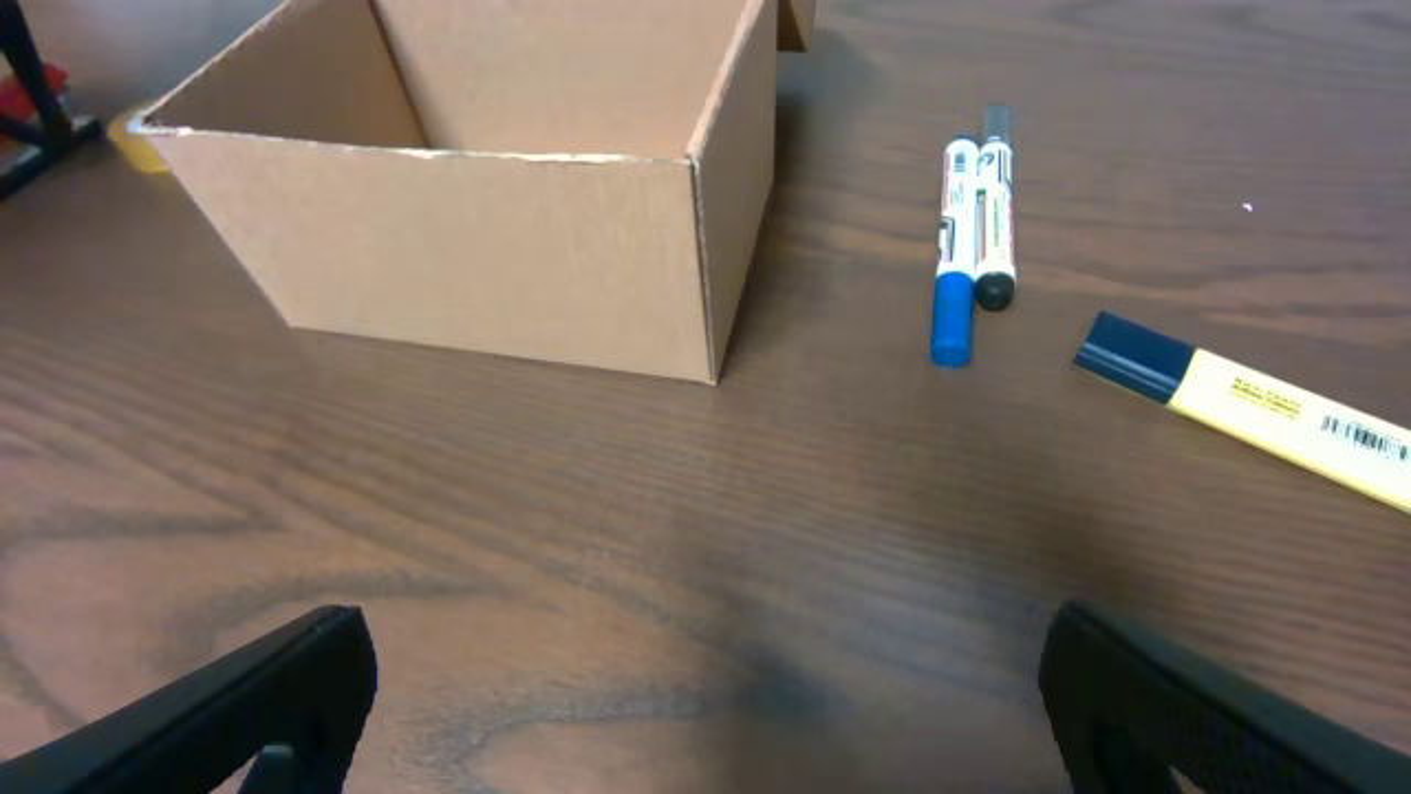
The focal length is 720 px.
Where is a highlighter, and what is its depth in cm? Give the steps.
Location: (1326, 437)
Opposite edges: (1241, 437), (1266, 376)
Span in the image = sqrt((1266 - 1241)^2 + (437 - 376)^2) = 66 px
True span ≈ 2.2 cm
Depth = focal length * true span / span in the image = 720 * 2.2 / 66 = 24.0 cm
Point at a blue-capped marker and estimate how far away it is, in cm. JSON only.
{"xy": [953, 307], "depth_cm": 27.1}
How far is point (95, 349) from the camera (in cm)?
31.0
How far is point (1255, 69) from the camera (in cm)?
38.5
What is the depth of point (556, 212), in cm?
22.4
